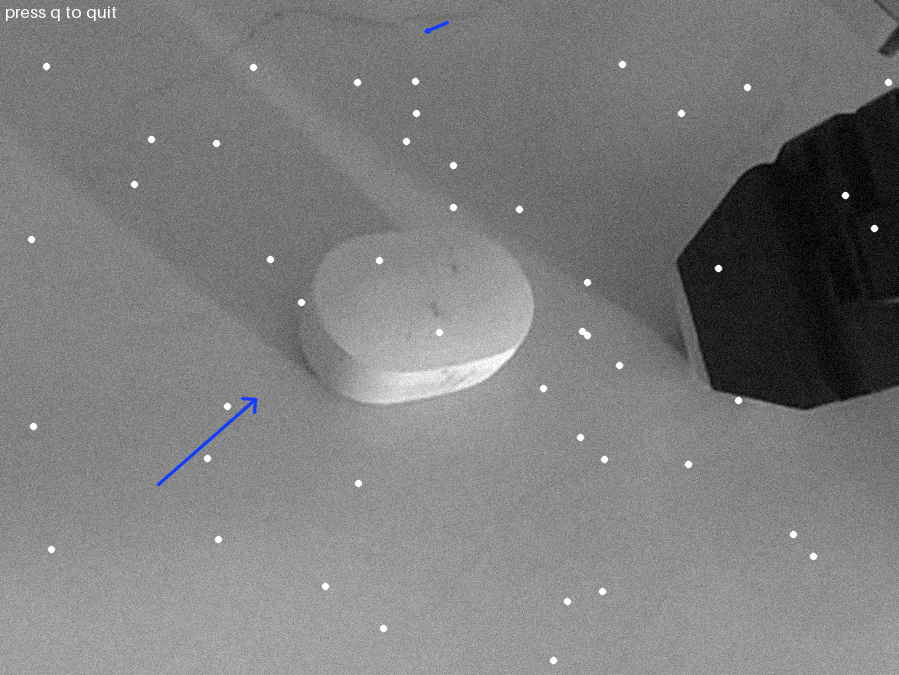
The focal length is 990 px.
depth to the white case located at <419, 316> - 239 mm
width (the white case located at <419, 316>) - 59 mm
